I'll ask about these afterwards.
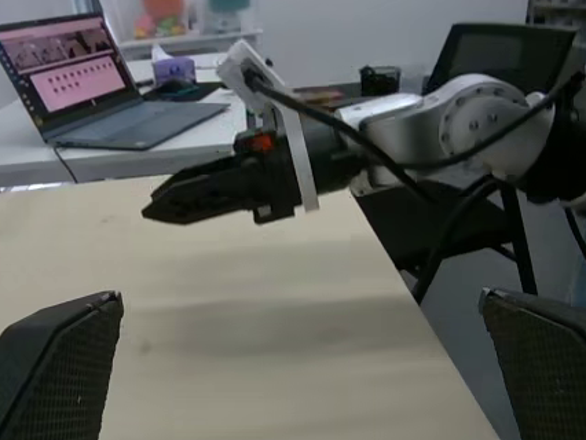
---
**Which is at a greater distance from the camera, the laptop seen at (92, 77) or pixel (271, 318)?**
The farther one is the laptop seen at (92, 77).

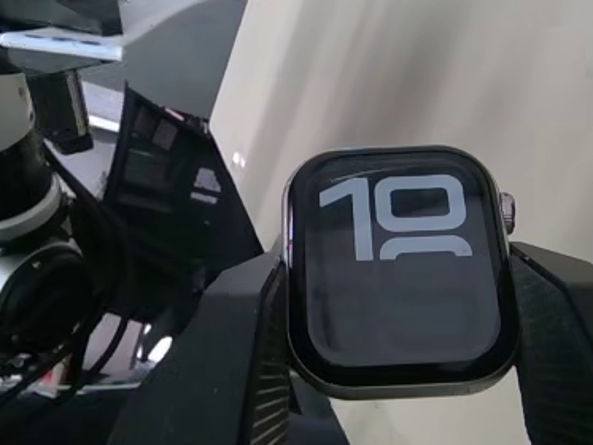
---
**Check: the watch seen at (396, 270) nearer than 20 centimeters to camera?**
yes

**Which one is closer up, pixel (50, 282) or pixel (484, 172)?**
pixel (484, 172)

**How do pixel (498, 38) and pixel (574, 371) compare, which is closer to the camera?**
Pixel (574, 371) is closest.

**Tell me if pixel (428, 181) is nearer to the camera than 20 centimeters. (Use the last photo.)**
yes

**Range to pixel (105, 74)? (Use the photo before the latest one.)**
It's roughly 108.0 centimeters from the lens.

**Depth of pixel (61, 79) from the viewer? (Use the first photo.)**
Maybe 99.7 centimeters.

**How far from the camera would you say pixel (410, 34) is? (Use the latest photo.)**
It's 28.8 centimeters away.

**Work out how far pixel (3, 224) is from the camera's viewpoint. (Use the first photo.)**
61.3 centimeters, roughly.

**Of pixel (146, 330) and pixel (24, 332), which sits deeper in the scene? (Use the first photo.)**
My answer is pixel (146, 330).

